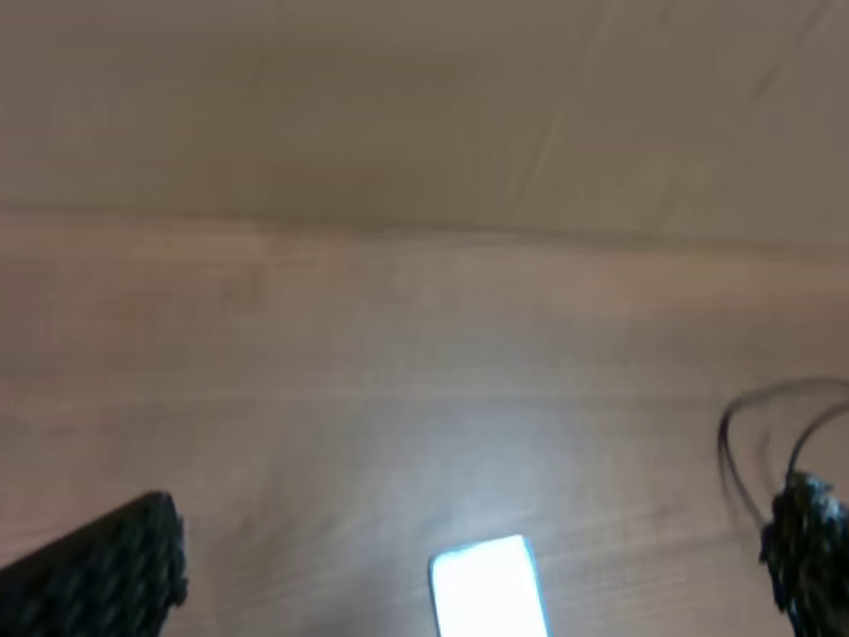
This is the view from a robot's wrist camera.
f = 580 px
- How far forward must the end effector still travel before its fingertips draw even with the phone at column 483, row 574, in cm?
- 22.2 centimeters ahead.
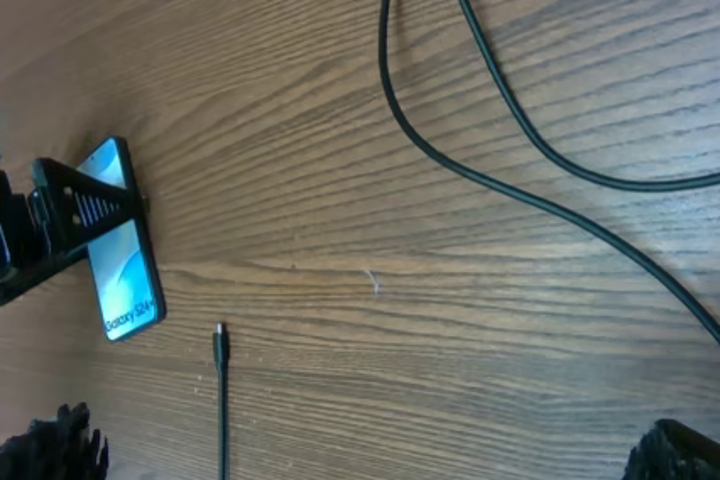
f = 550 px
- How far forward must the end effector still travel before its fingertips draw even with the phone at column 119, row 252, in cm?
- 32.3 centimeters ahead.
